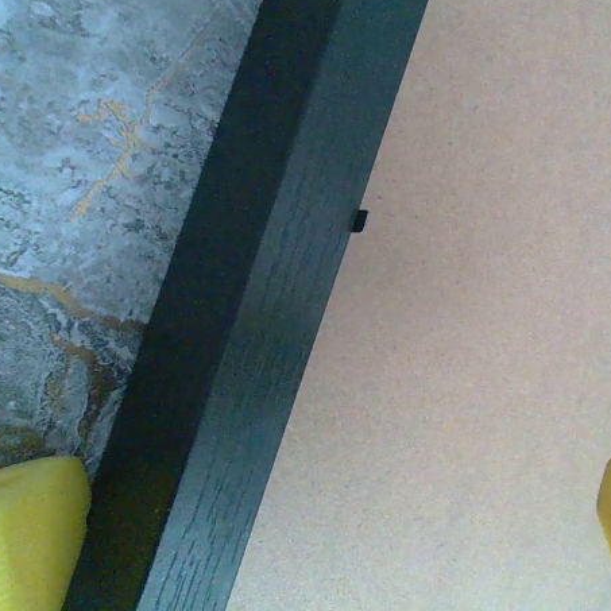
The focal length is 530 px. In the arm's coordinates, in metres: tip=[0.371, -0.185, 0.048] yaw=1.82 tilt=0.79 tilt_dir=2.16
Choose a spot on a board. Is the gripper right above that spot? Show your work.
Board: at (545, 301)
Where the gripper would land: (251, 432)
Offset right in the picture ≈ 0.120 m
Offset up in the picture ≈ 0.011 m
Picture right, in the arm's axes = (cos(yaw), sin(yaw)) = (cos(1.82), sin(1.82)) = (-0.247, 0.969)
Picture up, in the arm's axes = (-sin(yaw), cos(yaw)) = (-0.969, -0.247)
Move = offset right × picture right + offset up × picture up = 0.120 × (-0.247, 0.969) + 0.011 × (-0.969, -0.247) = (-0.040, 0.114) m
New position = tip + move = (0.371, -0.185) + (-0.040, 0.114) = (0.331, -0.071) m
Distance to move = √((-0.040)² + 0.114²) = 0.121 m
Lined up (within 0.02 m)? 0.121 ≥ 0.02, so no
